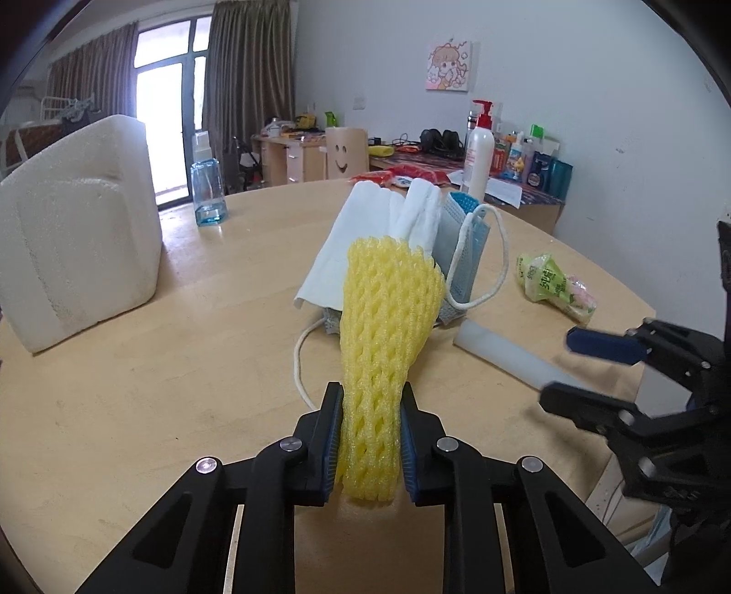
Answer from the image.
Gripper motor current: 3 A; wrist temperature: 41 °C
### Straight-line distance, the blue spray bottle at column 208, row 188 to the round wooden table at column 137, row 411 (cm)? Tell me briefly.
Looks like 29.2 centimeters.

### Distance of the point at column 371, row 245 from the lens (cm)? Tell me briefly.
About 13.3 centimeters from the camera.

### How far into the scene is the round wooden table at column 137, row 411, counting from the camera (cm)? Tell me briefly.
That's 11.5 centimeters.

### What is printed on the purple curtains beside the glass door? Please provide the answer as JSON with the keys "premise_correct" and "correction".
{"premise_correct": false, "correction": "The curtains beside the glass door are not purple; they are greyish brown, and no print is discernible on them."}

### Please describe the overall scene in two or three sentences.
A robot gripper holds a piece of netted foam above a light wooden table on which face masks, a bottle, a white foam block and a crumpled wrapper are placed. A second black gripper is partly visible at the right. Behind the table are cluttered desks, a picture on a pale wall, and a bright glass door with curtains.

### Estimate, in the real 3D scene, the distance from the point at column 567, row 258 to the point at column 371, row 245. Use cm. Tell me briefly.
roughly 35.3 centimeters

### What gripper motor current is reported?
3 A

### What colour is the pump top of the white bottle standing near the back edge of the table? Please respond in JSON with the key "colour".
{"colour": "red"}

